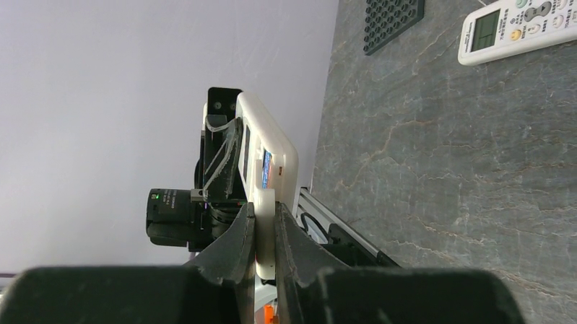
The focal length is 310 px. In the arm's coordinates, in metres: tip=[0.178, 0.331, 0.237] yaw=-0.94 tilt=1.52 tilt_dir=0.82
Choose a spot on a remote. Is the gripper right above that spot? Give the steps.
Remote: at (516, 27)
Spot straight below the gripper: right of the picture
Error right in the picture ≈ 0.027 m (measured in the arm's xy plane; from this camera angle, the point appears left of the landing spot)
Error up in the picture ≈ 0.165 m
Picture right, in the arm's axes = (cos(yaw), sin(yaw)) = (cos(-0.94), sin(-0.94)) = (0.590, -0.808)
Picture up, in the arm's axes = (-sin(yaw), cos(yaw)) = (0.808, 0.590)
Move = error right × picture right + error up × picture up = 0.027 × (0.590, -0.808) + 0.165 × (0.808, 0.590) = (0.149, 0.076) m
Target = tip + move = (0.178, 0.331) + (0.149, 0.076) = (0.327, 0.407) m
Distance to move = √(0.149² + 0.076²) = 0.167 m
Lined up (within 0.02 m)? 0.167 ≥ 0.02, so no
